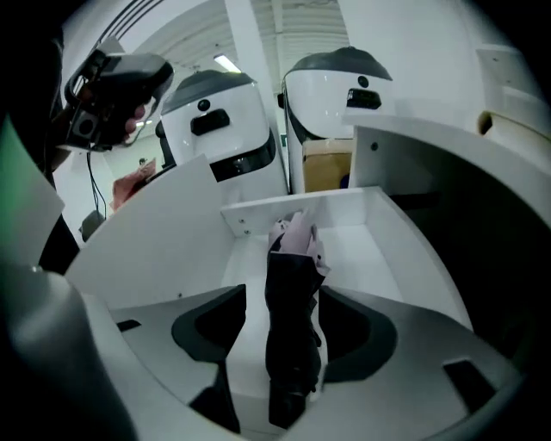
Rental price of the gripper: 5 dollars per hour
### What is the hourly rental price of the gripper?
The gripper rents for 5 dollars per hour.

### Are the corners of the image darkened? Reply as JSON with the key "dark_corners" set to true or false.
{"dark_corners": true}

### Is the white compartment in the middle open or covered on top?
Open on top.

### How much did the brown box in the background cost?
Can't tell from the photo.

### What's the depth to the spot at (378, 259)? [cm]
18.4 centimeters

